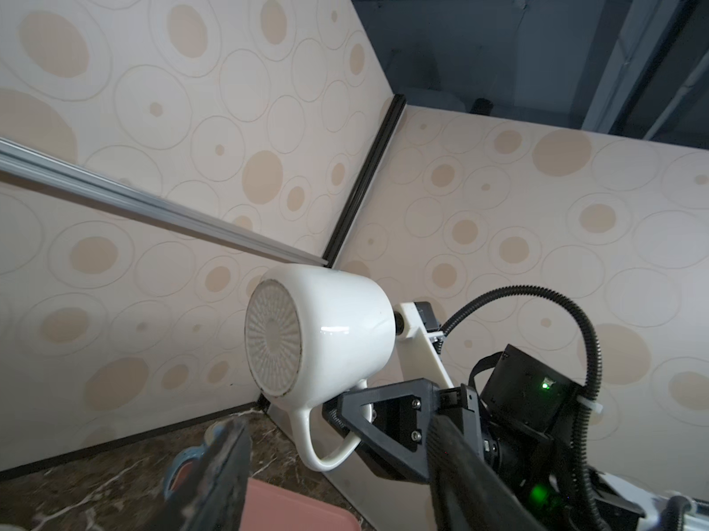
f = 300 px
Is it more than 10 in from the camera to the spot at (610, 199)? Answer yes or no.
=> yes
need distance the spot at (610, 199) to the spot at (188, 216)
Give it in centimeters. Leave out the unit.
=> 80.8
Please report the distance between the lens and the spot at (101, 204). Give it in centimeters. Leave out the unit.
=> 40.8
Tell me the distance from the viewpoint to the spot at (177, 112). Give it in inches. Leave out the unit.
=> 17.2
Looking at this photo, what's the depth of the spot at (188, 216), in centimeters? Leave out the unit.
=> 48.0
